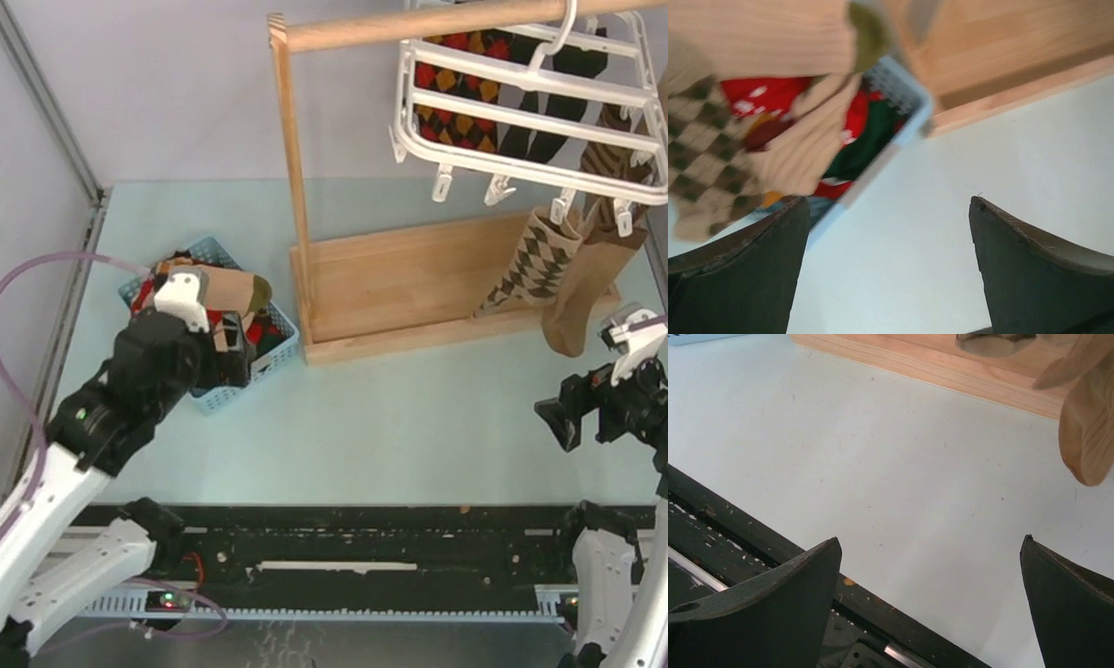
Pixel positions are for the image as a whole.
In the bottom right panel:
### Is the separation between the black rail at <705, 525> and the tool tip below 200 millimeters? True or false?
False

